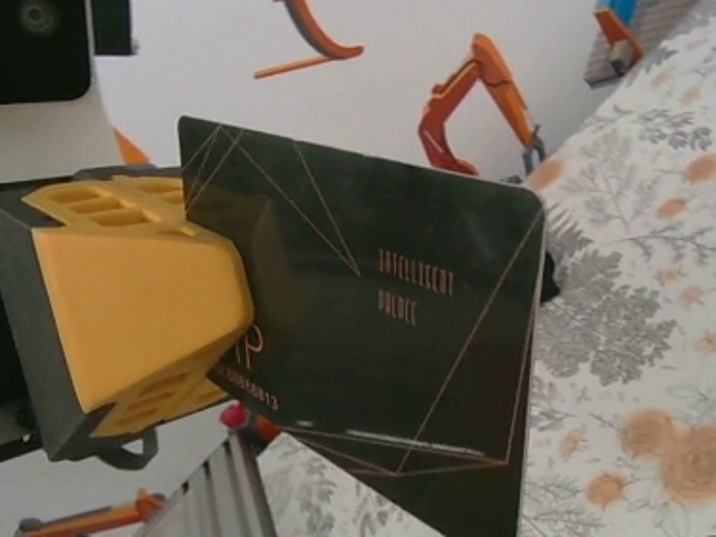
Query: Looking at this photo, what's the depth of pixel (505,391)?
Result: about 9.6 cm
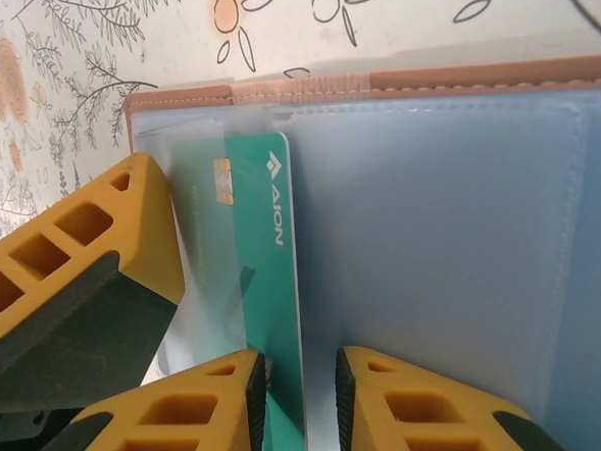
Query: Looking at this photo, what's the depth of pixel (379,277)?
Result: about 8.0 cm
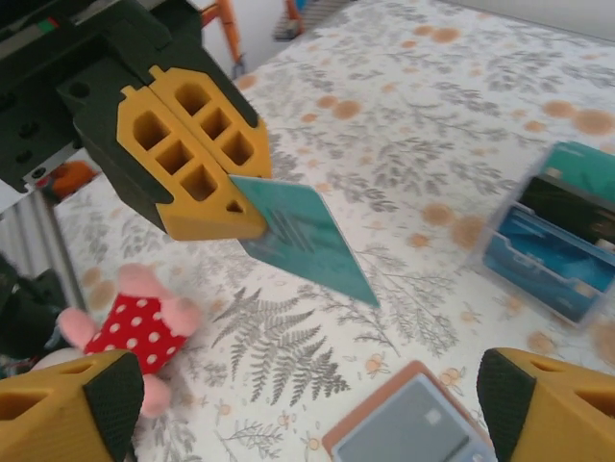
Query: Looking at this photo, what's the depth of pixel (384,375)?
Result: about 32.5 cm
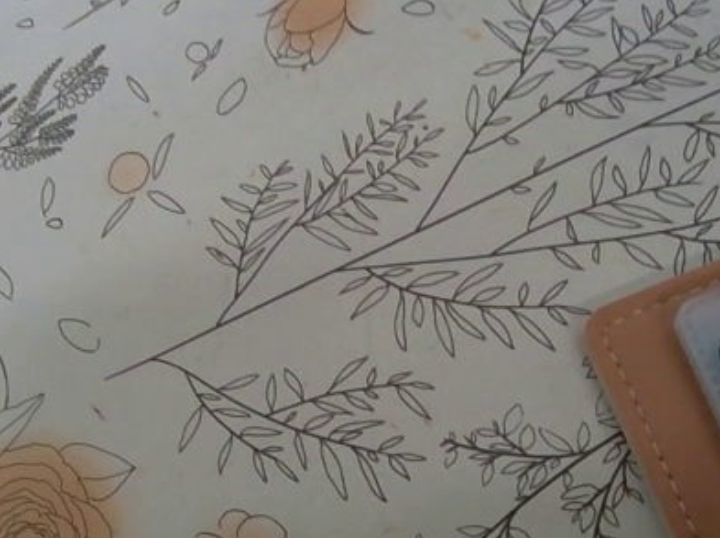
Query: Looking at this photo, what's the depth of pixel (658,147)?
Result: about 12.3 cm
